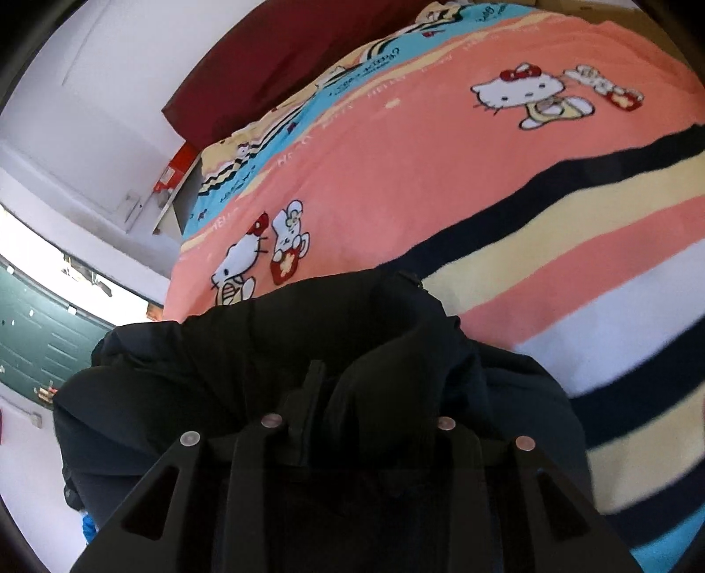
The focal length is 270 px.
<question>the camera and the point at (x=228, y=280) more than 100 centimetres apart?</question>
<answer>Nope</answer>
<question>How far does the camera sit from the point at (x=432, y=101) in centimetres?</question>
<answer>I'd say 33.9 centimetres.</answer>
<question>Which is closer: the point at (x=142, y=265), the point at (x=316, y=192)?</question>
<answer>the point at (x=316, y=192)</answer>
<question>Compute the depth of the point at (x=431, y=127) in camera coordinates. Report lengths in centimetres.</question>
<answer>30.7 centimetres.</answer>
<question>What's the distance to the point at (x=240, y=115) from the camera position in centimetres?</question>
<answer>It's 97.1 centimetres away.</answer>
